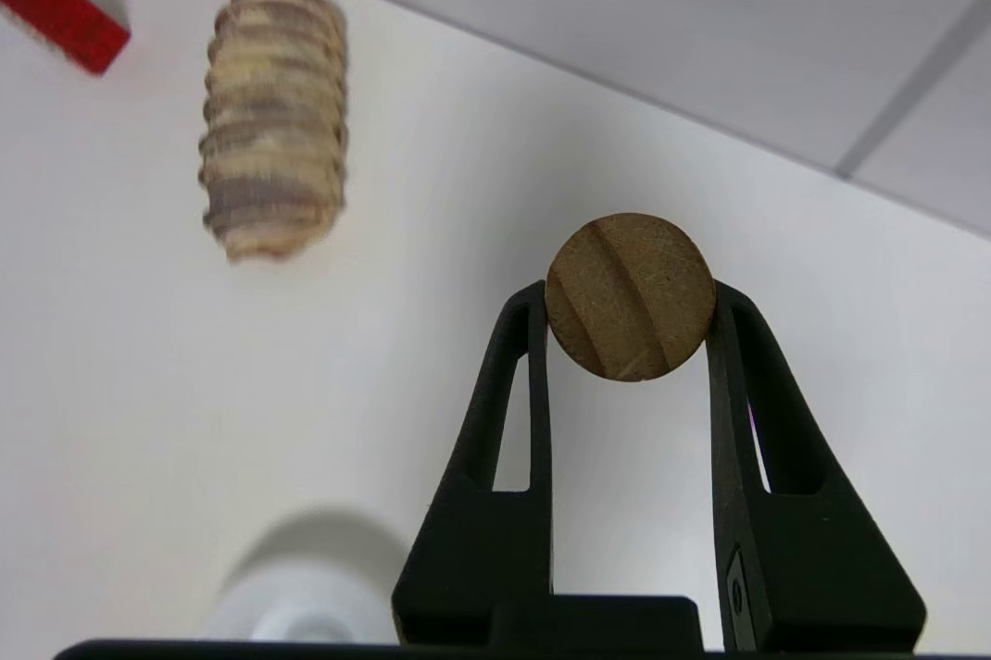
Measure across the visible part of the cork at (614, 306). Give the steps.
True size ≈ 3.2 cm
Edges: (560, 343), (699, 250)
Size in pixels = √((699 - 560)² + (343 - 250)²) = 167 px
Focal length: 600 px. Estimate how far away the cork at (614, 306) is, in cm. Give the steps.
Depth = focal length × true size / size in pixels = 600 × 3.2 / 167 = 11.5 cm
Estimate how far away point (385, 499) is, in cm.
30.0
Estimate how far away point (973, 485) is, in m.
0.286
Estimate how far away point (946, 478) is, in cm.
28.7
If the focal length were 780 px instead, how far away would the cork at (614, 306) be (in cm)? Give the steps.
Depth = focal length × true size / size in pixels = 780 × 3.2 / 167 = 14.9 cm
